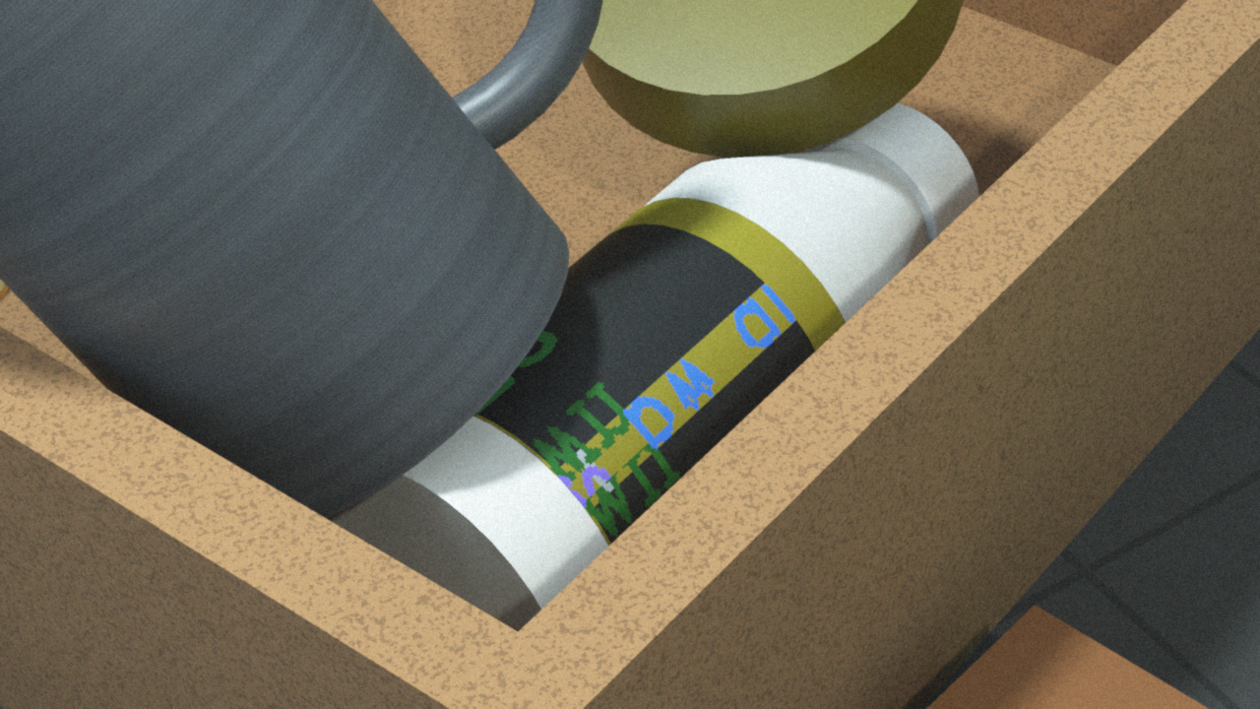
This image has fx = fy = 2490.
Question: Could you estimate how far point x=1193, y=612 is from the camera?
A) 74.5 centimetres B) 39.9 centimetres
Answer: B

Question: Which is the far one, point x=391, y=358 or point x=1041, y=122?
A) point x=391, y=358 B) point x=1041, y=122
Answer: B

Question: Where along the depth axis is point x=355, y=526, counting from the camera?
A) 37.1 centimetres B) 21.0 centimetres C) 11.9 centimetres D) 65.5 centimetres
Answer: A

